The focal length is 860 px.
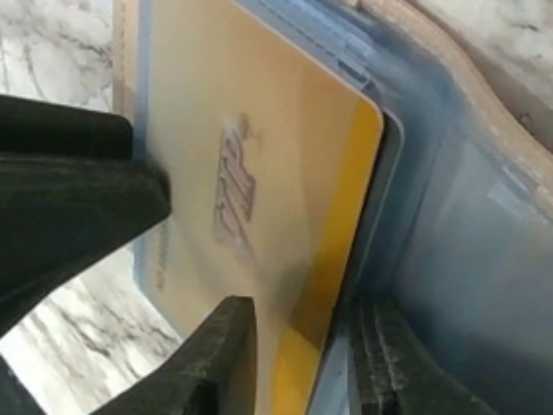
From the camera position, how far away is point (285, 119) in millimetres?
143

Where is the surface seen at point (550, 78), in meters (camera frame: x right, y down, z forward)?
(0.036, -0.017, 0.110)

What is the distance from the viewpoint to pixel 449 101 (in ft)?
0.40

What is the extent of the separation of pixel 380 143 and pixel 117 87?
85mm

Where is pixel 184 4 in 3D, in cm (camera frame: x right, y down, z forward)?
(-1.6, -3.6, 15.6)

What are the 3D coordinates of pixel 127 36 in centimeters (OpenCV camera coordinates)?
(-3.0, -3.5, 17.9)

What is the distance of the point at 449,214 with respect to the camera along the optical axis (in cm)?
12.8

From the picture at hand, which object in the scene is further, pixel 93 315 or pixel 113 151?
pixel 93 315

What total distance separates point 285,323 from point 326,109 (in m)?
0.05

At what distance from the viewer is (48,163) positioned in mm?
160

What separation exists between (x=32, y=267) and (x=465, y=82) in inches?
3.53

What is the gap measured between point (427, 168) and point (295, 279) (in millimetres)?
37

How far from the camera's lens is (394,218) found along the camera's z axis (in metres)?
0.14

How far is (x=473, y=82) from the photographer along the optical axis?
119 millimetres

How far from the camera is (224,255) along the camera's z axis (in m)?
0.17

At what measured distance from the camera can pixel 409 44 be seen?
0.407 ft

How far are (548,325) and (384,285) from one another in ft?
0.10

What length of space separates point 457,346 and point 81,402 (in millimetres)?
194

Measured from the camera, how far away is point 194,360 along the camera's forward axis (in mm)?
112
